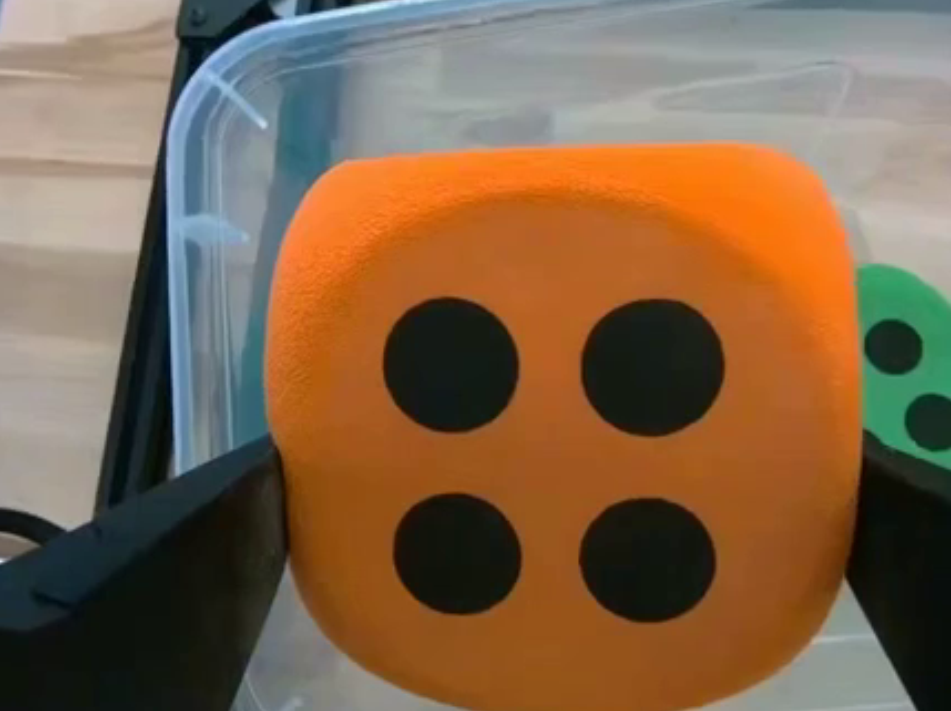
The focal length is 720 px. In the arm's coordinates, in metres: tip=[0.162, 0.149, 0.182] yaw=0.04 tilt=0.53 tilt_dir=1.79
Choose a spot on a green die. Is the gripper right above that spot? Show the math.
Green die: pixel (936, 399)
Where the gripper would land: (562, 456)
Gap right in the image: about 0.111 m
Gap up in the image: about 0.017 m
Image right, in the arm's axes = (cos(yaw), sin(yaw)) = (cos(0.04), sin(0.04)) = (0.999, 0.040)
Image up, in the arm's axes = (-sin(yaw), cos(yaw)) = (-0.040, 0.999)
Move = gap right * image right + gap up * image up = 0.111 * (0.999, 0.040) + 0.017 * (-0.040, 0.999) = (0.110, 0.021) m
Target = tip + move = (0.162, 0.149) + (0.110, 0.021) = (0.272, 0.170) m
Distance to move = sqrt(0.110^2 + 0.021^2) = 0.112 m
Lined up (within 0.02 m)? 0.112 >= 0.02, so no
